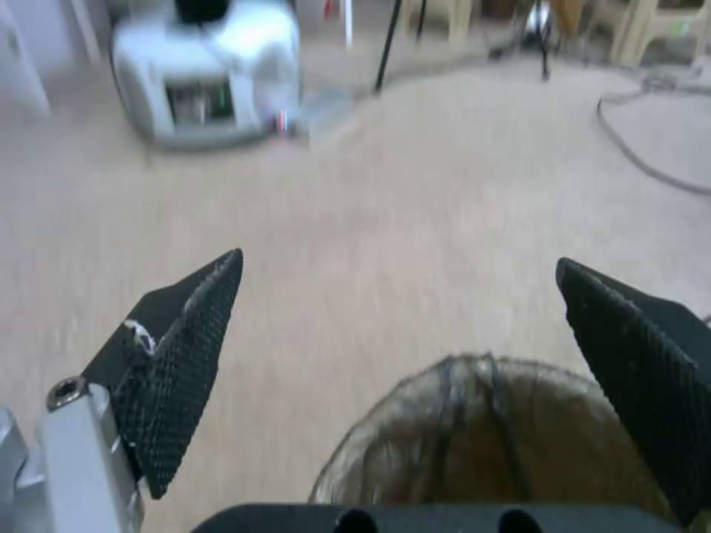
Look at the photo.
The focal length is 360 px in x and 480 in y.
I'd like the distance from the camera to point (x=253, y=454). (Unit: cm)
Roughly 49.2 centimeters.
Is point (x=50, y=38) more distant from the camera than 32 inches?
yep
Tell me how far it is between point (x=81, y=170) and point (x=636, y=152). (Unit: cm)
Just about 159.3 centimeters.
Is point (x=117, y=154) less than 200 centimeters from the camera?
yep
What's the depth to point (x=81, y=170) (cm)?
Somewhere near 104.4 centimeters.
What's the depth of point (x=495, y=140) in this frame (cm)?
It's roughly 106.0 centimeters from the lens.
